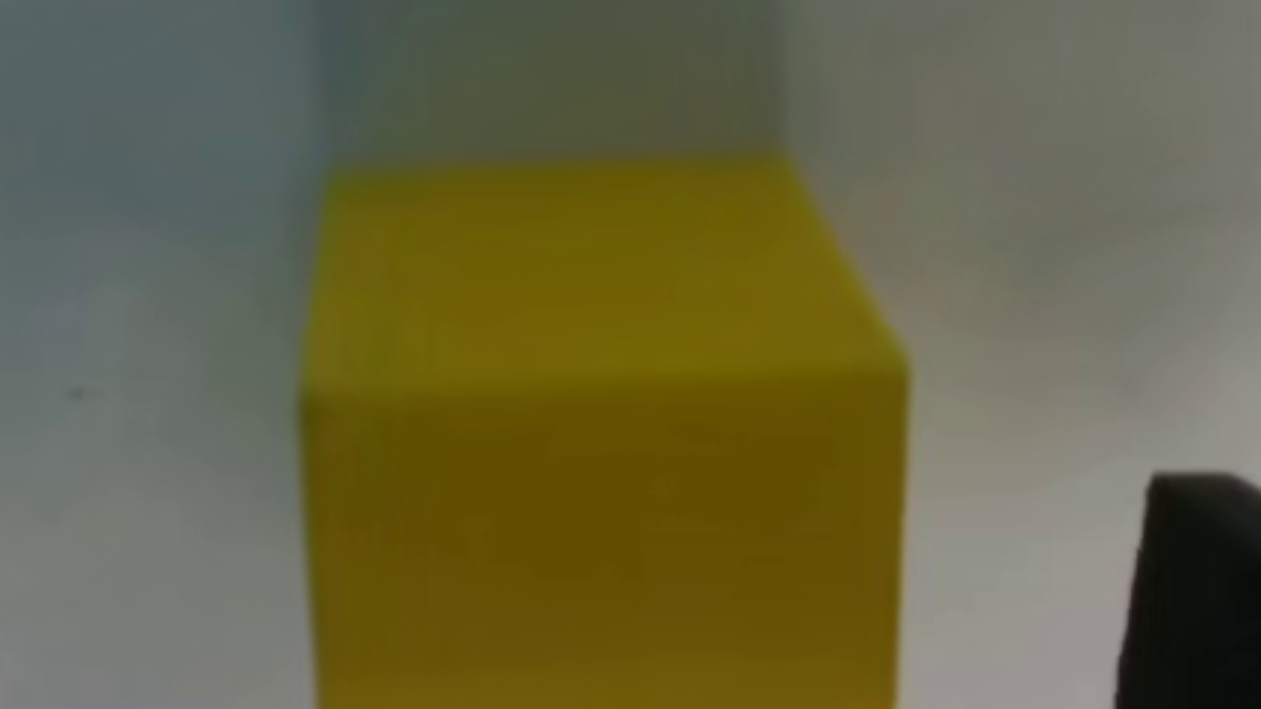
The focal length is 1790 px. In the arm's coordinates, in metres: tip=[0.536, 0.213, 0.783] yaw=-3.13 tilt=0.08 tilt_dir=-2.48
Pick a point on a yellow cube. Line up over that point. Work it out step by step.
Yellow cube: at (606, 477)
Spot straight below the gripper: (526, 536)
Gap right in the image ≈ 0.004 m
Gap up in the image ≈ 0.008 m
Image right, in the arm's axes = (cos(yaw), sin(yaw)) = (cos(-3.13), sin(-3.13)) = (-1.000, -0.012)
Image up, in the arm's axes = (-sin(yaw), cos(yaw)) = (0.012, -1.000)
Move = gap right × image right + gap up × image up = 0.004 × (-1.000, -0.012) + 0.008 × (0.012, -1.000) = (-0.004, -0.008) m
Target = tip + move = (0.536, 0.213) + (-0.004, -0.008) = (0.532, 0.205) m
Distance to move = √((-0.004)² + (-0.008)²) = 0.009 m
Already lined up (within 0.02 m)? 0.009 < 0.02, so yes
